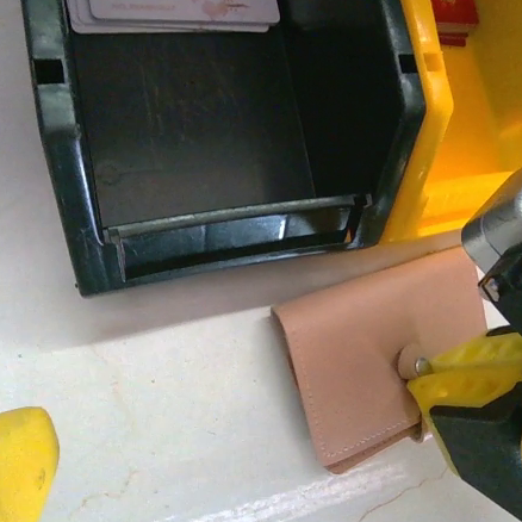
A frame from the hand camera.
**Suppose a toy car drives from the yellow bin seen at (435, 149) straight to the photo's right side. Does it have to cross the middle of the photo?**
No

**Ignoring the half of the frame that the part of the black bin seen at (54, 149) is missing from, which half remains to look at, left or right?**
Left

